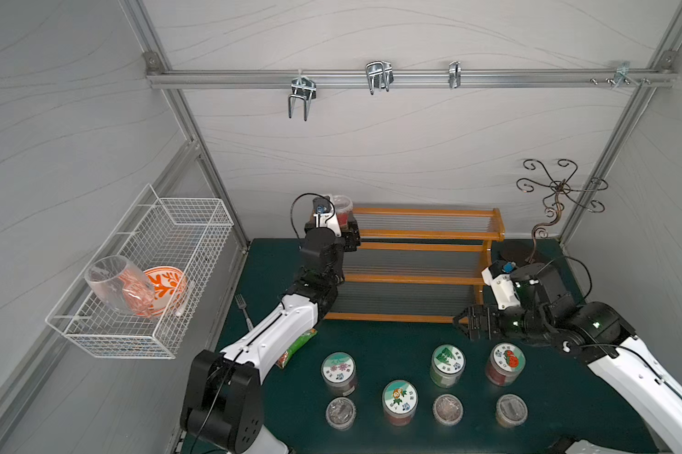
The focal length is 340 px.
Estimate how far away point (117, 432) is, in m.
0.680
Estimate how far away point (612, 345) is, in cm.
44.9
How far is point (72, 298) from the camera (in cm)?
58.7
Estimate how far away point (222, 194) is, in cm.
109.2
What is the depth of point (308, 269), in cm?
64.3
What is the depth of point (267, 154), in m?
1.032
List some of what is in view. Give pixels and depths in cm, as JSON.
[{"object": "aluminium top rail", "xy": [156, 78], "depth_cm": 79.0}, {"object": "metal single hook", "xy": [454, 77], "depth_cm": 80.8}, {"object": "metal hook", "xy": [623, 75], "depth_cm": 78.9}, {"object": "clear glass cup", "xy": [113, 279], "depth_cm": 49.2}, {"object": "white wire basket", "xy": [134, 298], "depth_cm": 56.7}, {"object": "orange patterned bowl", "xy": [170, 284], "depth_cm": 69.1}]
